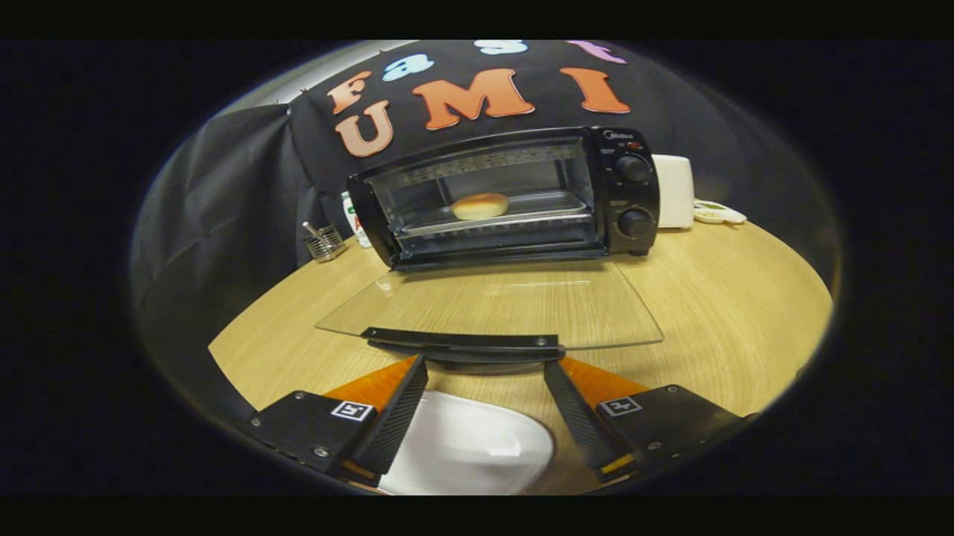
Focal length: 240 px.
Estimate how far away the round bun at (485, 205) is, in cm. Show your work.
Physical span ≈ 7.8 cm
Edge pixels: (451, 211), (508, 202)
Span in pixels = sqrt((508 - 451)^2 + (211 - 202)^2) = 58 px
Depth = focal length * physical span / span in pixels = 240 * 7.8 / 58 = 32.3 cm
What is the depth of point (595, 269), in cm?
27.1
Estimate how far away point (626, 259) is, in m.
0.276
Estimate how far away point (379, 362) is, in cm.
20.6
